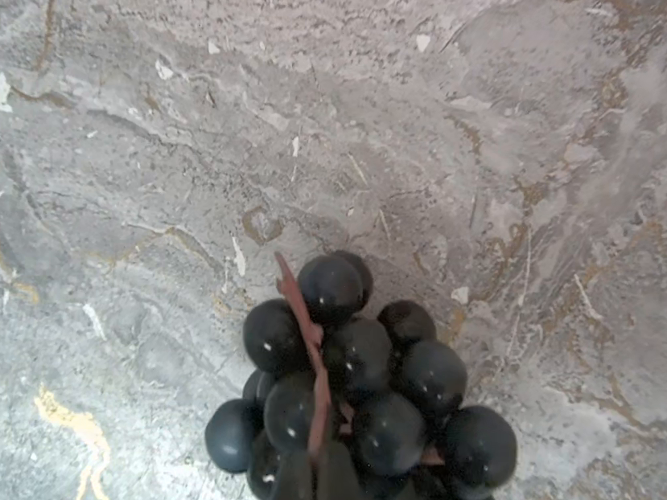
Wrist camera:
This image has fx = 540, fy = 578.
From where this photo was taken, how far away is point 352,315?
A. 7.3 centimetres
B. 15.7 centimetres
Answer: B
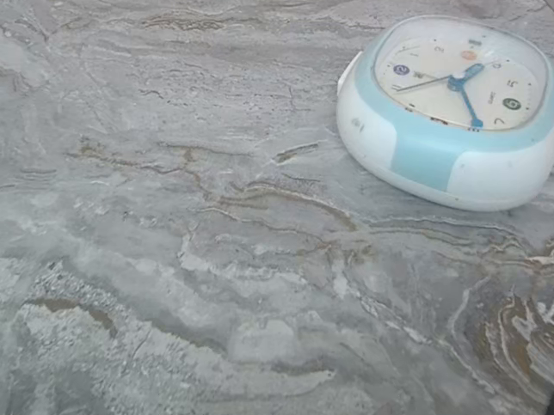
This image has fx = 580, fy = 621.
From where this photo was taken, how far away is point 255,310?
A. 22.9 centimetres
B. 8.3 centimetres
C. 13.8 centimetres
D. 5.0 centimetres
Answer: A
